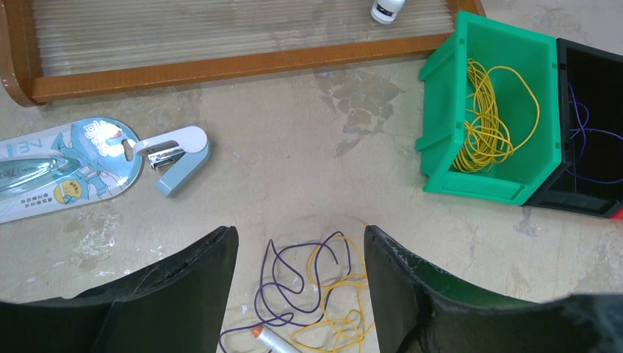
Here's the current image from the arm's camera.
Left/right direction to push the black bin at (589, 66) to the green bin at (487, 40): left.
Sliding the stapler over to the black bin at (589, 66) would move it in the image in this vertical direction: up.
Since the stapler won't move, the green bin at (487, 40) must go to the left in the image to meet it.
The answer for where the green bin at (487, 40) is vertically in the image relative to the stapler is up.
